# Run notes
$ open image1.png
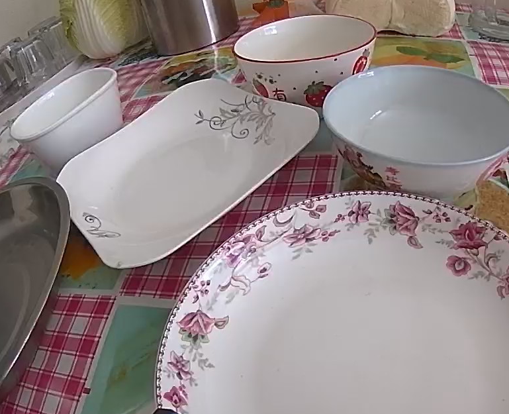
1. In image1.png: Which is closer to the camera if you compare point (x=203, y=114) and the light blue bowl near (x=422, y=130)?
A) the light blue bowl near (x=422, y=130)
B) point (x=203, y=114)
A
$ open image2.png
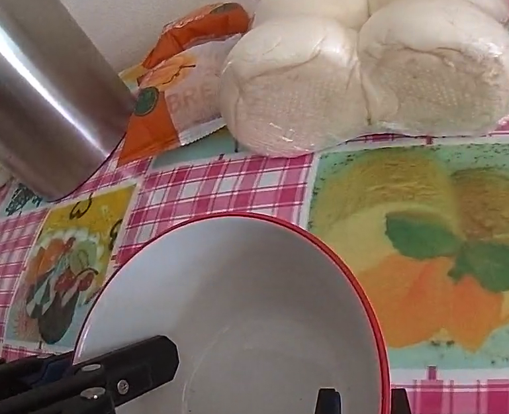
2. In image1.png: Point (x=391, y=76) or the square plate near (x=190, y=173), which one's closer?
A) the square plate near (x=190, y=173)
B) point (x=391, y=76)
B
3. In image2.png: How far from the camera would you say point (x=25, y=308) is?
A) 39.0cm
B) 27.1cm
B
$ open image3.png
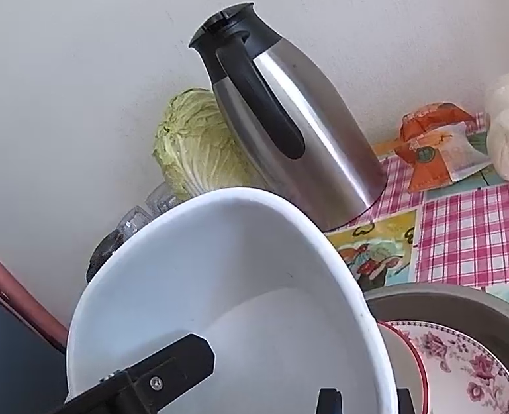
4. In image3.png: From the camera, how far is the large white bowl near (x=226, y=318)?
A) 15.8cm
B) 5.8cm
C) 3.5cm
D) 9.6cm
A
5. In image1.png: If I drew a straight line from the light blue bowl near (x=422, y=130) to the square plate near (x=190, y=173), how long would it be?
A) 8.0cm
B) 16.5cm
B
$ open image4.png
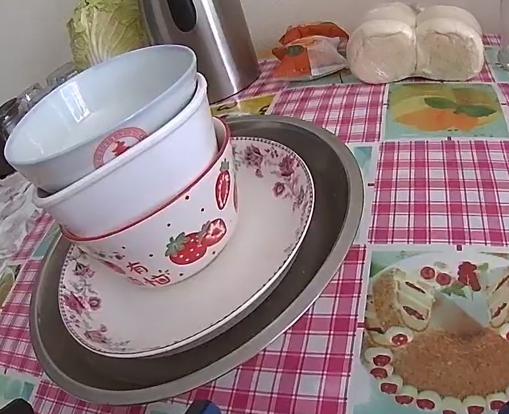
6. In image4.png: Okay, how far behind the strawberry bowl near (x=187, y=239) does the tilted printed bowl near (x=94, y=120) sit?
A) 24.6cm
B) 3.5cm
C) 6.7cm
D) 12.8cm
B
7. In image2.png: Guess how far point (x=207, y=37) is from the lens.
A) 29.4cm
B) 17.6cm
A
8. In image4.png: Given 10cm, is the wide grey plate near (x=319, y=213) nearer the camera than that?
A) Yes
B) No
B
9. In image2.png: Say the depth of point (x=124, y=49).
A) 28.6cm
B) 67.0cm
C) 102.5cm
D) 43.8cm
D
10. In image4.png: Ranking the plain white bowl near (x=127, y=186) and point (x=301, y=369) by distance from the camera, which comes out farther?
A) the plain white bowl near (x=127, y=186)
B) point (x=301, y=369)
B
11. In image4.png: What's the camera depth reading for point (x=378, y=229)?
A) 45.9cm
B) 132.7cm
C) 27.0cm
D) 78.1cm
C
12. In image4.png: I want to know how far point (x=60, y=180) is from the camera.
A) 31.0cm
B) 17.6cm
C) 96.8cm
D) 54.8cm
B
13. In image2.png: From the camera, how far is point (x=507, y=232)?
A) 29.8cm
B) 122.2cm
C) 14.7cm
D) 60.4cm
C
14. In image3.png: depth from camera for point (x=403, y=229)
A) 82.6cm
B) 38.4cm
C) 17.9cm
B
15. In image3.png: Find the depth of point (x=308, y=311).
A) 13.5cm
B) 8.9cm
A
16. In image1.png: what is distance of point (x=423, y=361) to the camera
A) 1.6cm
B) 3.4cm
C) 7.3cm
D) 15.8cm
D
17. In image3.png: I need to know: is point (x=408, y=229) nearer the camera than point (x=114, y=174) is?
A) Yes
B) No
A
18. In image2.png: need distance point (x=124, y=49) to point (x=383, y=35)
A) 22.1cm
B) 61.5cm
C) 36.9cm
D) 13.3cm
C
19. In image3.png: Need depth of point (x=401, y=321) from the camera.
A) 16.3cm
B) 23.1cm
B
